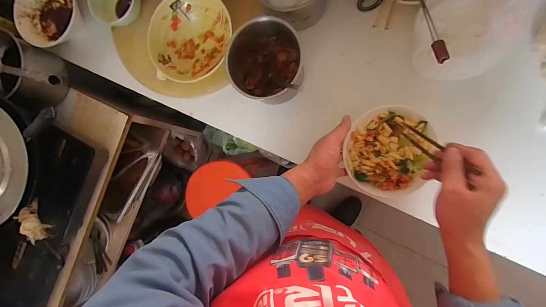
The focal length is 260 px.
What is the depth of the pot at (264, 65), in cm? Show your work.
Endpoints: (267, 15), (267, 104)
Physical size ≈ 19.0 cm
Size in the image = 104 − 15 = 89 px
Depth = focal length × physical size / size in the image = 260 × 19.0 / 89 = 55.5 cm
